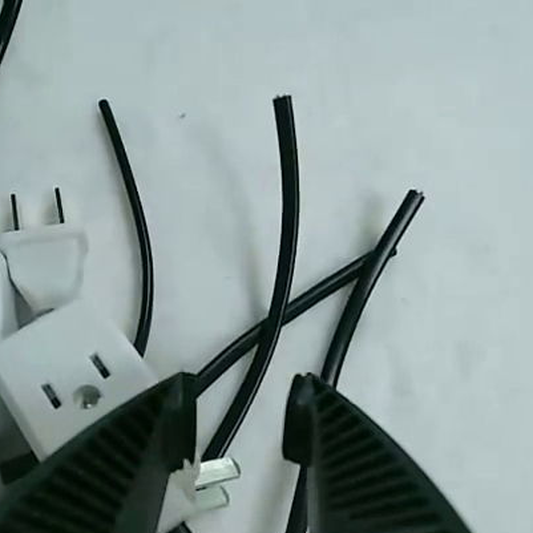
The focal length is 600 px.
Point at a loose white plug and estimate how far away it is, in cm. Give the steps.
Location: (47, 258)
Edge pixels: (7, 262), (82, 232)
Size in pixels = √((82 - 7)² + (262 - 232)²) = 81 px
Actual size ≈ 2.2 cm
Depth = focal length × actual size / size in pixels = 600 × 2.2 / 81 = 16.3 cm
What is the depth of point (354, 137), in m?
0.201
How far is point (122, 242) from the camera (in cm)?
18.4
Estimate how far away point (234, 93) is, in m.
0.201
